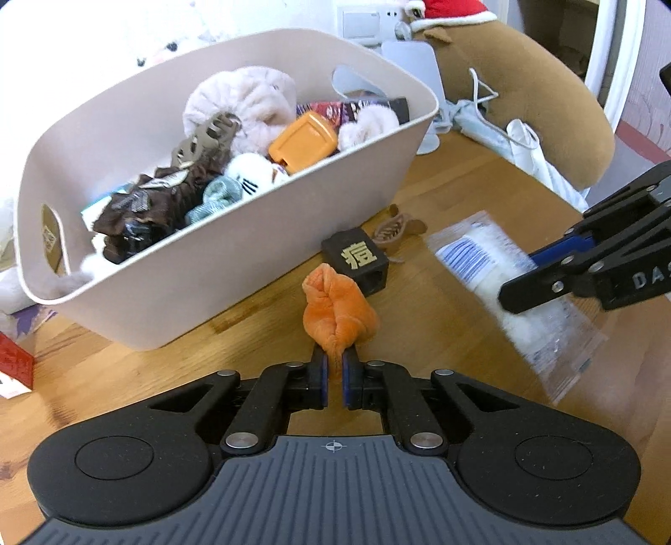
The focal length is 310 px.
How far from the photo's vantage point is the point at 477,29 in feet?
1.12

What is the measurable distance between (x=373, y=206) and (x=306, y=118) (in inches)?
3.46

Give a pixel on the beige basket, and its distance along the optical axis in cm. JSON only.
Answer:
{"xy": [234, 260], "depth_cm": 16.5}

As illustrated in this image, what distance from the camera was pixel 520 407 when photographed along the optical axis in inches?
2.60

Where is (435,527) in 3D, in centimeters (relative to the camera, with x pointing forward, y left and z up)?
(3.7, -1.7, -4.0)

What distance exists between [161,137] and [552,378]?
0.39 metres

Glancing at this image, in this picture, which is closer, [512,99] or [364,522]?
[364,522]

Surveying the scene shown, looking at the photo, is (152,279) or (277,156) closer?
(152,279)

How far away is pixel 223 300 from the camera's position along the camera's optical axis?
203mm

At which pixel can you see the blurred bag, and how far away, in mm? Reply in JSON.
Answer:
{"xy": [494, 268], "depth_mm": 172}

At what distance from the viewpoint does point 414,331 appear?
208mm

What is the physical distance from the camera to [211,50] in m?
0.22

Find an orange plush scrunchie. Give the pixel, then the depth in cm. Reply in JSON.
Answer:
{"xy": [336, 312], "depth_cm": 13.9}

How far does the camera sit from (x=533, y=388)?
0.17m

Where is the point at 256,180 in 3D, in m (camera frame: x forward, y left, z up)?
(0.219, 0.056, 0.071)

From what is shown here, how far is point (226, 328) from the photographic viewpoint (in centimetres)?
21.6

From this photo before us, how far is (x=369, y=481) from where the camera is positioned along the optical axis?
0.161ft

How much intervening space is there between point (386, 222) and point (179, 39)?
27.0cm

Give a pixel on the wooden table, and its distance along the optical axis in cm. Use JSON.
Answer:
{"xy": [260, 348], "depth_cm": 20.6}

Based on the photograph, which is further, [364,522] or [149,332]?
[149,332]

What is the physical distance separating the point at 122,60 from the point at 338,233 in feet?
0.91
